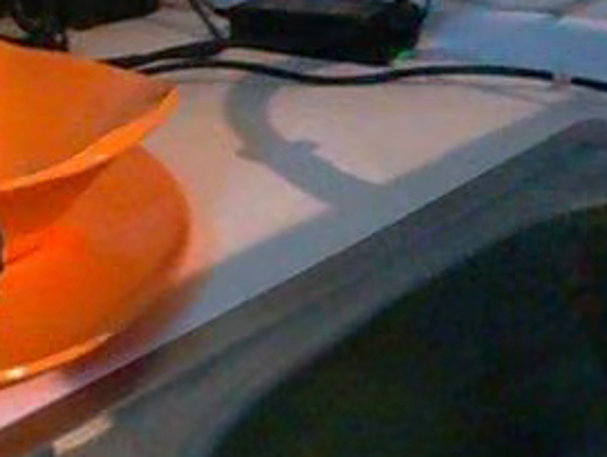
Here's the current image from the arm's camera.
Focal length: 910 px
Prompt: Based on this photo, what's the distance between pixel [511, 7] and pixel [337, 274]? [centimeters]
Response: About 28.9 centimeters, straight-line.

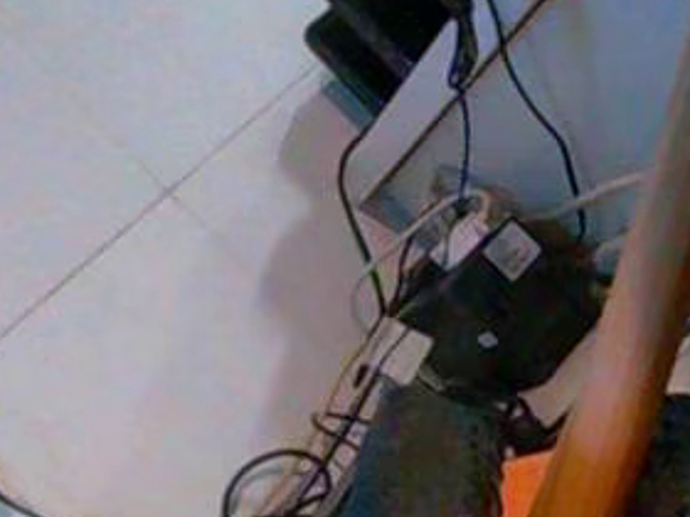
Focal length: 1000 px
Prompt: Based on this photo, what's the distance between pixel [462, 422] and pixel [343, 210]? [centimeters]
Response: About 89.1 centimeters, straight-line.

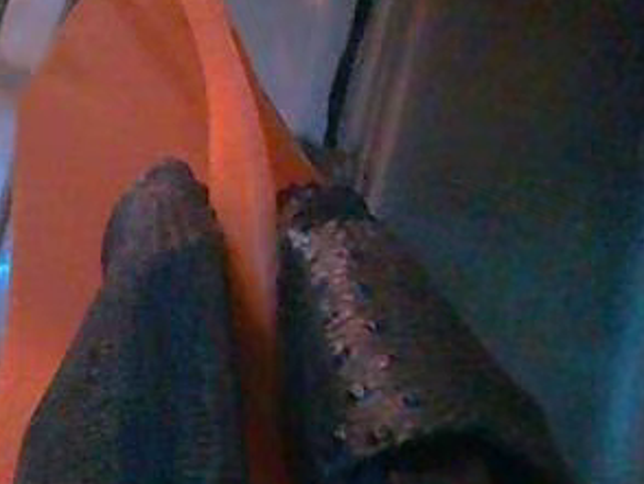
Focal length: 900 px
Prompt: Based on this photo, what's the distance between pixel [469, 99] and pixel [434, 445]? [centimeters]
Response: About 46.1 centimeters, straight-line.

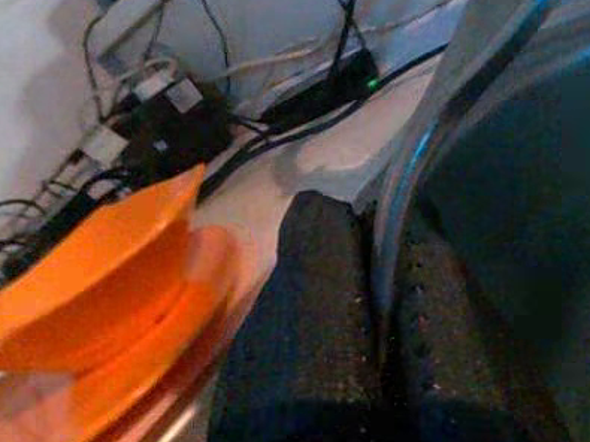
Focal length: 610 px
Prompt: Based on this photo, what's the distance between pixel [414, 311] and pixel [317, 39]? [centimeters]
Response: About 58.3 centimeters, straight-line.

